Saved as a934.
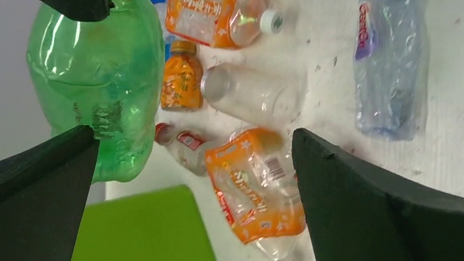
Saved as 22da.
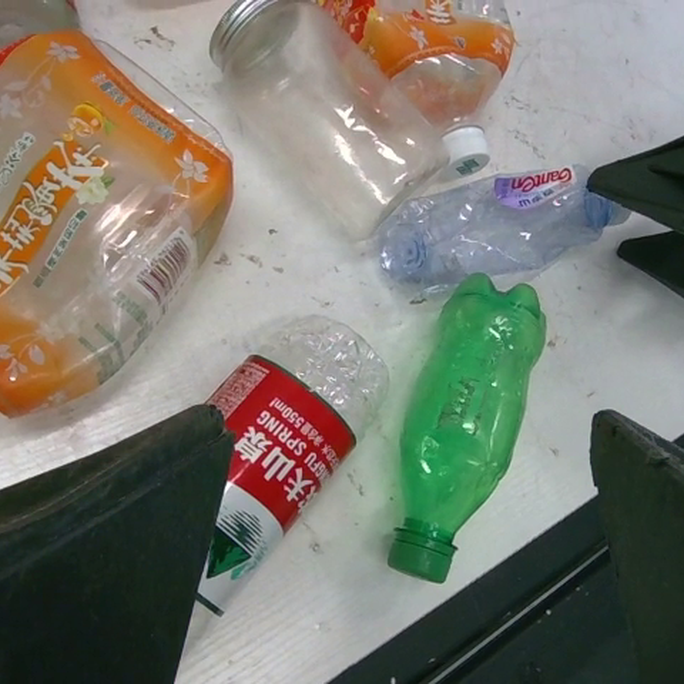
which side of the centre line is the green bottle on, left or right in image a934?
left
